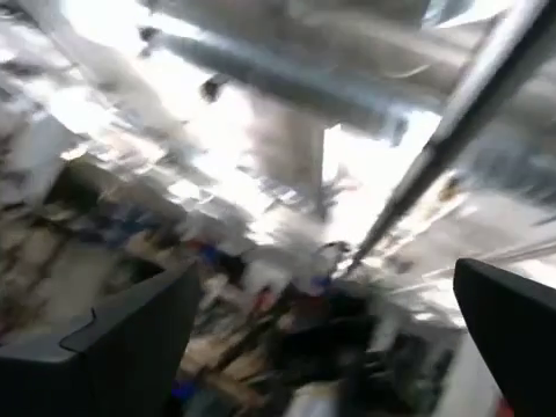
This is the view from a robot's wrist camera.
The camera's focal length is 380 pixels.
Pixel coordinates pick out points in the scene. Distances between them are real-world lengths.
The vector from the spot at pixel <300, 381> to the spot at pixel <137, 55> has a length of 251 centimetres.
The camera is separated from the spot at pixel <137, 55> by 245 centimetres.
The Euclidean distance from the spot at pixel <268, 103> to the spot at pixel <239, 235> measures 199 centimetres.
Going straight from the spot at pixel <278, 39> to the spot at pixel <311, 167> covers 105 centimetres.
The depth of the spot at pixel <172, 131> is 311 centimetres.
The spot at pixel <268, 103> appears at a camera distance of 236 centimetres.
